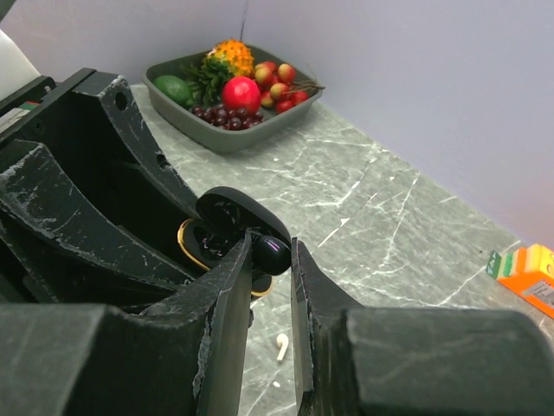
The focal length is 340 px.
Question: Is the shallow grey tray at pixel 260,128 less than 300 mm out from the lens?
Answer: no

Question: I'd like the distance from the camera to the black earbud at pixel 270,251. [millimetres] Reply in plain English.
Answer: The depth of the black earbud at pixel 270,251 is 144 mm.

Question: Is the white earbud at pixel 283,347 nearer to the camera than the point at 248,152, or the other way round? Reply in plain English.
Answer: For the point at 248,152 versus the white earbud at pixel 283,347, closer to the camera is the white earbud at pixel 283,347.

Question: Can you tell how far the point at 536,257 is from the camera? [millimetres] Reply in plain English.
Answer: The depth of the point at 536,257 is 565 mm.

